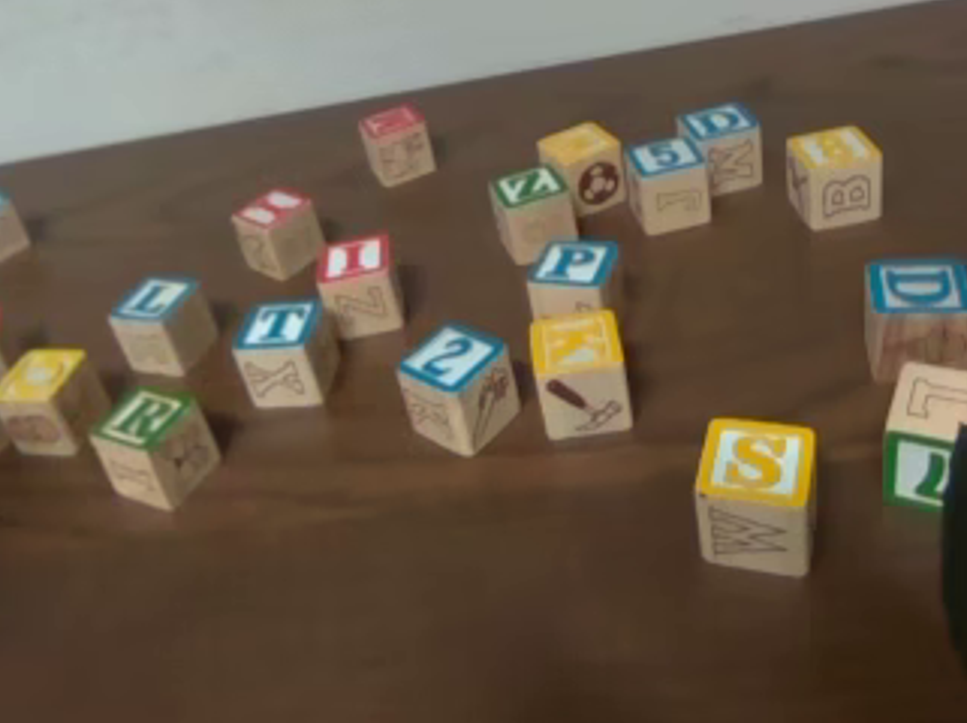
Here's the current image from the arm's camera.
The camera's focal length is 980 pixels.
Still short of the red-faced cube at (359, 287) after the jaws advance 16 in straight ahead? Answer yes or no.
No.

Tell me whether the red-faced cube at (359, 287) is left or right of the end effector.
left

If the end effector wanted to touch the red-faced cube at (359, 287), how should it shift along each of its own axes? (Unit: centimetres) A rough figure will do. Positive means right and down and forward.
[-3, 12, 28]

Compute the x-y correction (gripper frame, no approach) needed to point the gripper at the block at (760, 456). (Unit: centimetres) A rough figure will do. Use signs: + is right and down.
[9, 10]

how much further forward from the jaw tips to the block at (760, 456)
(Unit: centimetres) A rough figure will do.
15

